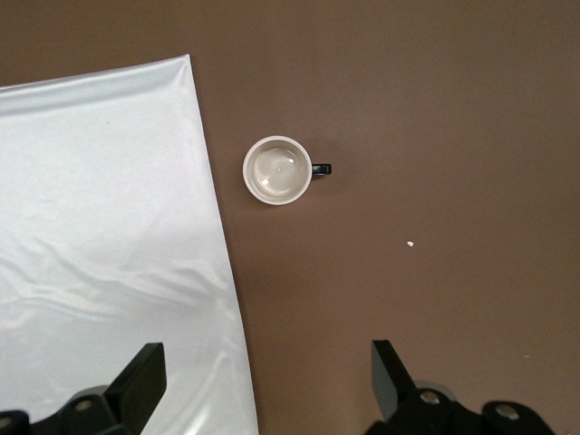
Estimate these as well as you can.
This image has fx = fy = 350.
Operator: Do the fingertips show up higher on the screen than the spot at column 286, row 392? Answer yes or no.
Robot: Yes
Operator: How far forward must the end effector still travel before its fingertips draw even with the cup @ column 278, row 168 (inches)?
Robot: About 16.2 inches
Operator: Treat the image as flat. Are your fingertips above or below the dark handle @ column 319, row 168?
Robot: Below
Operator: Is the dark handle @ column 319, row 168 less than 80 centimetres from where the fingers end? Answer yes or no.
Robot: Yes
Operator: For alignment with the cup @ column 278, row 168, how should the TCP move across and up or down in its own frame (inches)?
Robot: Left by 0.3 inches and up by 3.7 inches
